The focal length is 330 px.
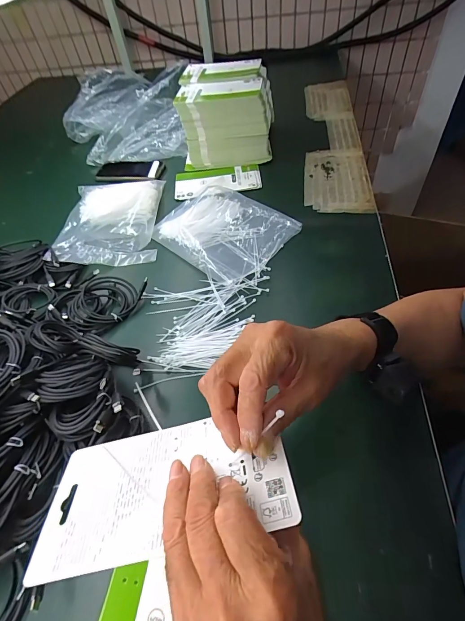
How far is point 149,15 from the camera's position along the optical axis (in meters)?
1.146

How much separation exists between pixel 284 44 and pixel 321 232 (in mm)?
1147

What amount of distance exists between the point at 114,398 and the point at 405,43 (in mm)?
1411

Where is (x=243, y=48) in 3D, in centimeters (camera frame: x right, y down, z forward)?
(4.0, -100.2, 126.7)

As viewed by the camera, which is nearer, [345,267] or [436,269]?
[345,267]

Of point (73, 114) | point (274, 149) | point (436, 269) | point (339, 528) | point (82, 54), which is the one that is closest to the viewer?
point (339, 528)

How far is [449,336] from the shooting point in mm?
369

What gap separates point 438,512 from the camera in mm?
319

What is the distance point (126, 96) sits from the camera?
1017mm

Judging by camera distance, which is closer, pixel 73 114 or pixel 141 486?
pixel 141 486

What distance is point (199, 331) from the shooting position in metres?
0.484

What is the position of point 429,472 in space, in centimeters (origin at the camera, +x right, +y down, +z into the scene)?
(20.1, 16.5, 33.9)

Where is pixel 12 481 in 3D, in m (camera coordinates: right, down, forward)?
(-0.223, 0.173, 0.336)

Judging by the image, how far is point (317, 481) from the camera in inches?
14.12

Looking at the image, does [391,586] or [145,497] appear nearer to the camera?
[145,497]

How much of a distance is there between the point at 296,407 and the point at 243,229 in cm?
42.8

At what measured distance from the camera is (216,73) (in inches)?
29.28

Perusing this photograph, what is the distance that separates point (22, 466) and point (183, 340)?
0.757 ft

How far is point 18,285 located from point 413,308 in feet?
1.982

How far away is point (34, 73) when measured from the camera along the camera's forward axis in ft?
4.651

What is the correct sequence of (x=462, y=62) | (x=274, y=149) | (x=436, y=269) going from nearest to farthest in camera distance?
(x=274, y=149) < (x=436, y=269) < (x=462, y=62)

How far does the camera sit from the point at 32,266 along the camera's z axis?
574 millimetres

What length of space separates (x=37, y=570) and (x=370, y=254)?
1.863ft
